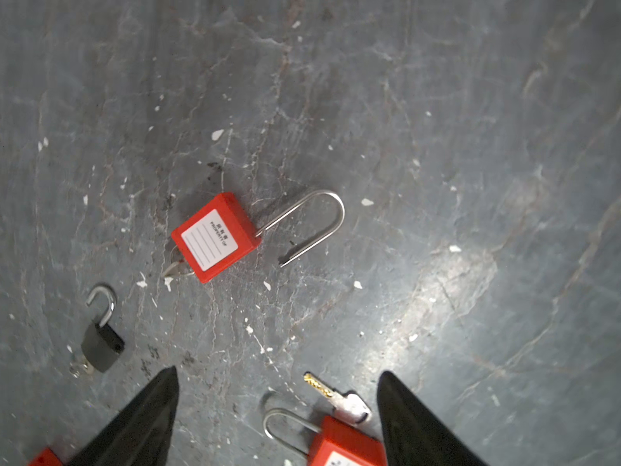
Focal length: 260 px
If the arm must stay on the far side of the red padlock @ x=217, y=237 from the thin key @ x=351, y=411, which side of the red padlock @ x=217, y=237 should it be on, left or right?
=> Left
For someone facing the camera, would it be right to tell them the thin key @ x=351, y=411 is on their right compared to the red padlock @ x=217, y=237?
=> No
